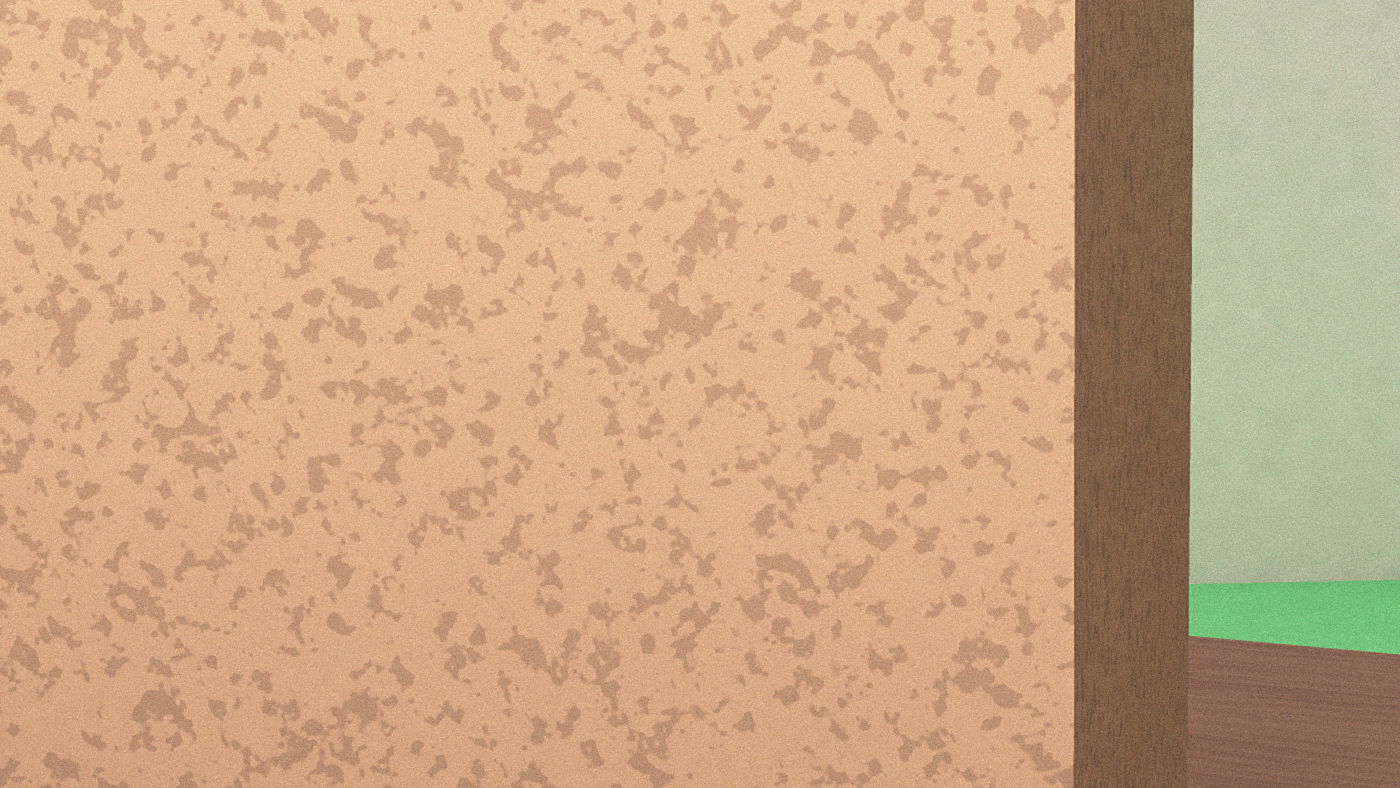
What's the distance from my viewpoint to pixel <693, 598>? Reply in plain English.
The depth is 40.8 cm.
What is the depth value of pixel <1088, 581>? Reply in plain English.
Roughly 42.1 cm.
How far does pixel <1198, 451> lie from the point of view of this shot? Reply in plain English.
That's 403.0 cm.
what's the real distance pixel <1091, 648> to pixel <1198, 451>
Reply in plain English.
Somewhere around 364.7 cm.
Pixel <358, 261> — depth? Reply in plain English.
I'd estimate 40.8 cm.
Depth to pixel <1030, 296>, please. Reply in plain English.
Roughly 39.2 cm from the viewpoint.
How far does the camera sit from pixel <1091, 648>? Reply in plain English.
42.8 cm or so.
Distance between pixel <865, 76> and pixel <358, 261> please
Reply in plain English.
That's roughly 6.9 cm.
